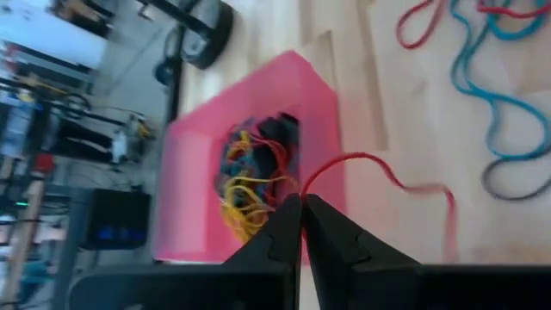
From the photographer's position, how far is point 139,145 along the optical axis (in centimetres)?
311.2

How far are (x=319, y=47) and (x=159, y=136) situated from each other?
9.088 ft

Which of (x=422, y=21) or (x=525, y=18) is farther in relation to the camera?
(x=422, y=21)

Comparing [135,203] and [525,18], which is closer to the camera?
[525,18]

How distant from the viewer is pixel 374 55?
0.264 meters

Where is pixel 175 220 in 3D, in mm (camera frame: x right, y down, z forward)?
(-140, 86, 379)

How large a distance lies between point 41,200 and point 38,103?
0.884 m

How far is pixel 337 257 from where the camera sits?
0.213ft

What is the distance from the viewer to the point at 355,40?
0.284 meters

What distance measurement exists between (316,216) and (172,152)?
35.4 centimetres

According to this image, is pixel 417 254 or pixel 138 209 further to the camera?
pixel 138 209

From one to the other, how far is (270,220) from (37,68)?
598.4 centimetres

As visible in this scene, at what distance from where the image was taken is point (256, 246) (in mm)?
65

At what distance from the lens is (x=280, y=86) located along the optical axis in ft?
0.974

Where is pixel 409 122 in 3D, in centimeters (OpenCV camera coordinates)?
(10.8, -2.8, 22.7)

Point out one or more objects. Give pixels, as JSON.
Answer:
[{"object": "red band", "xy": [386, 168]}]

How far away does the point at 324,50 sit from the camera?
1.024 ft

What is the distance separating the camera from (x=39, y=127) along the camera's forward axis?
8.569 feet
